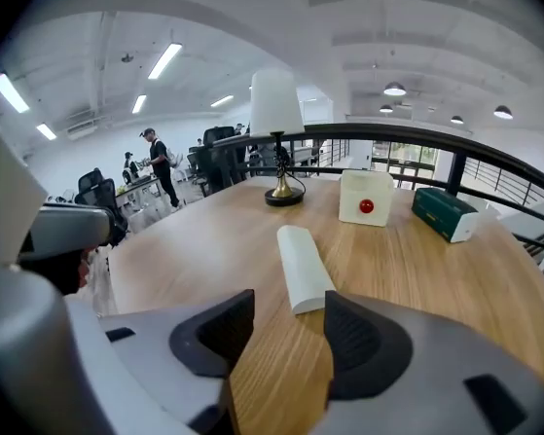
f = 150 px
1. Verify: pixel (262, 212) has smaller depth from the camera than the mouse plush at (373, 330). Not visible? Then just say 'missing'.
missing
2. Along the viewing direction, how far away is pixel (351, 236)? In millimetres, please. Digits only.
278
